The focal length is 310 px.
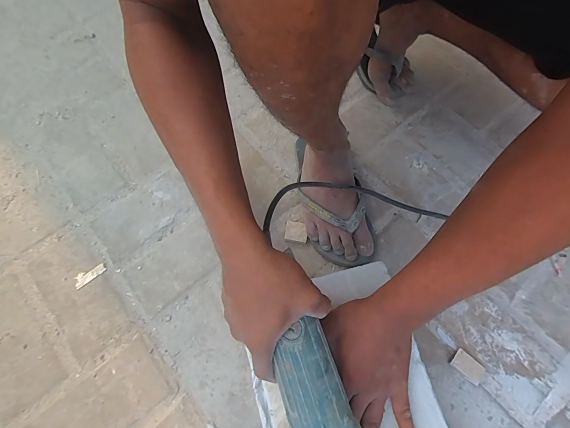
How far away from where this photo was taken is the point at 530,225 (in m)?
0.210

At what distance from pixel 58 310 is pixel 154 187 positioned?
0.237 m

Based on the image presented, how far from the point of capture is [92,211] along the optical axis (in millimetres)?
531

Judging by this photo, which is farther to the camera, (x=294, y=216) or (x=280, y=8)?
(x=294, y=216)

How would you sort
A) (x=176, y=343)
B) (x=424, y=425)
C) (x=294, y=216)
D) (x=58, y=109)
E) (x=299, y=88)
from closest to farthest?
(x=299, y=88), (x=424, y=425), (x=176, y=343), (x=294, y=216), (x=58, y=109)

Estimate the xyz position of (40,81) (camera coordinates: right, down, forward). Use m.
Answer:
(-0.495, -0.268, 0.625)

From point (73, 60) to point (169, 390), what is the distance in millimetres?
678

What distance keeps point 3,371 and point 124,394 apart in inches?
7.17

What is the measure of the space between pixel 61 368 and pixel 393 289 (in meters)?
0.469

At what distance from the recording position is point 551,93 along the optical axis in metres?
0.380

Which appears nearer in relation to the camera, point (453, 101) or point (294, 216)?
point (294, 216)

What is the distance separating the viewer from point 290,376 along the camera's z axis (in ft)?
0.925

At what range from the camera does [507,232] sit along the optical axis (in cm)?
22.2

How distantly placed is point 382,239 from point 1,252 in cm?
62.3

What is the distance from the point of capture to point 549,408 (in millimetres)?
416

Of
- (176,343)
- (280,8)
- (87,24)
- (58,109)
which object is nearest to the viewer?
(280,8)

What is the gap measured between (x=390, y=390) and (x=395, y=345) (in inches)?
2.10

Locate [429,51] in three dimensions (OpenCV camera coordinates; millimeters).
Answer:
(297, -334, 636)

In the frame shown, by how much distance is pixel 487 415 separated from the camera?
1.348ft

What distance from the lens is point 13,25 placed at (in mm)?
697

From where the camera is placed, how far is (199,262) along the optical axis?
1.622ft

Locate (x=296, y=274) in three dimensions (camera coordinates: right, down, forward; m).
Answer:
(0.010, 0.054, 0.275)

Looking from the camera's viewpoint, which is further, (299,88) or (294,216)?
(294,216)
